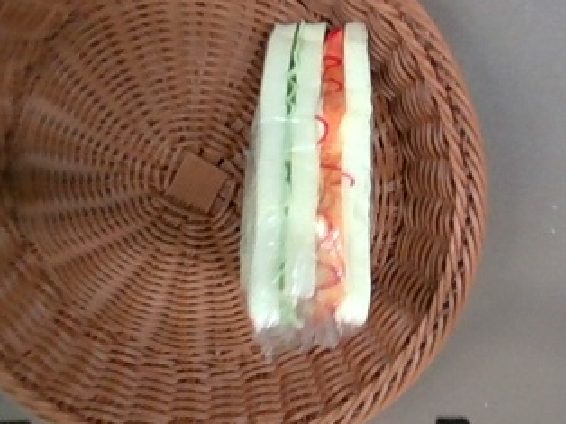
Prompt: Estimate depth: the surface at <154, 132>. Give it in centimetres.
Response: 36.7

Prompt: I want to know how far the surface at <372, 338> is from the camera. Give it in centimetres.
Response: 37.2

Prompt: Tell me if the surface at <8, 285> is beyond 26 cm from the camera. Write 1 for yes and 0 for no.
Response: 1

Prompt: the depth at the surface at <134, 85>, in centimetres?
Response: 35.9

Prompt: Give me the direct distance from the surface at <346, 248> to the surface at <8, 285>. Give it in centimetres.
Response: 20.5

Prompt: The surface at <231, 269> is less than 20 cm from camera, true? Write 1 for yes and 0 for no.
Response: 0

